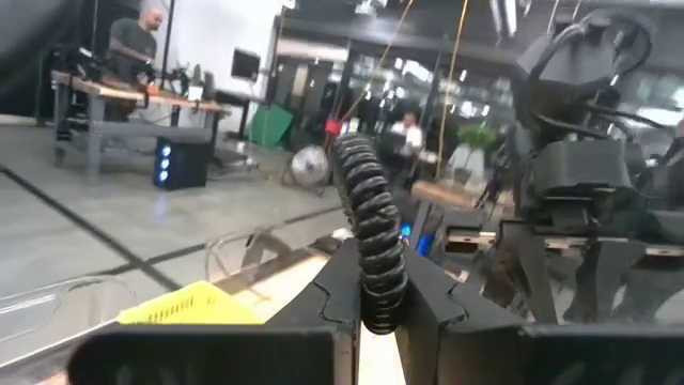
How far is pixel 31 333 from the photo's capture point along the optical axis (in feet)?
1.048

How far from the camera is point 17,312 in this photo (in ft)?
0.975

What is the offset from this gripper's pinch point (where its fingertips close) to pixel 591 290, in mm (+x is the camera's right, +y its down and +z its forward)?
(160, 46, 127)

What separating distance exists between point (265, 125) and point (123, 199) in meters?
2.475

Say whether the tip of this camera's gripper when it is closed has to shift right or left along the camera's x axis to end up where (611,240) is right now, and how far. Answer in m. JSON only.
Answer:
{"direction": "right", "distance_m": 0.177}

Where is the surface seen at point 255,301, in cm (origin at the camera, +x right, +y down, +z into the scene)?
(-13.8, 16.4, 54.0)

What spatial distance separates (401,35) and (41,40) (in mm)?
3826

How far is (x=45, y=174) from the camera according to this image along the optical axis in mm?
2994

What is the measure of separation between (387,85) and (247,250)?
4.073 m

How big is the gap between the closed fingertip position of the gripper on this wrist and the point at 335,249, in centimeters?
66.7

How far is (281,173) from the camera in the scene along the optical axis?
477.3cm

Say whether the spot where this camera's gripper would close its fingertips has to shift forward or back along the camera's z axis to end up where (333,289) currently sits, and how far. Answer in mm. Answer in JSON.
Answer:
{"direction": "back", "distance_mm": 38}

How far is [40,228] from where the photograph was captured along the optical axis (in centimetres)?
217.6

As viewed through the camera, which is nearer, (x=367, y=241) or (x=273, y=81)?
(x=367, y=241)

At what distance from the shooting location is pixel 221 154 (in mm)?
4457

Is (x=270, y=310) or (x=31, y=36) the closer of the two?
(x=270, y=310)

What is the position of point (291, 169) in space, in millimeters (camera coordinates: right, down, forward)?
(-685, -340, 4480)

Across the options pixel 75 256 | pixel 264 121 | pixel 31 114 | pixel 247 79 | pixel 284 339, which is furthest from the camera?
pixel 264 121

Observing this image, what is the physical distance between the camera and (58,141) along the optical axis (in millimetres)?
3443

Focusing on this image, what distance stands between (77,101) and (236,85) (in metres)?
1.820

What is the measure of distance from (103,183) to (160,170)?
493 millimetres

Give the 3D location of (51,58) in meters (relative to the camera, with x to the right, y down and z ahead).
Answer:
(-2.929, -1.377, 3.430)

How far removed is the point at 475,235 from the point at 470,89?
13.590 feet

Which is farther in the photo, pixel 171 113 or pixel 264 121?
pixel 264 121

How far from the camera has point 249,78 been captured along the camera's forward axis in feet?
15.356

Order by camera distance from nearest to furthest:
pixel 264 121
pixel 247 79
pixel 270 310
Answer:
pixel 270 310
pixel 247 79
pixel 264 121

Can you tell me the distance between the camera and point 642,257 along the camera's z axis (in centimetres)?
24.7
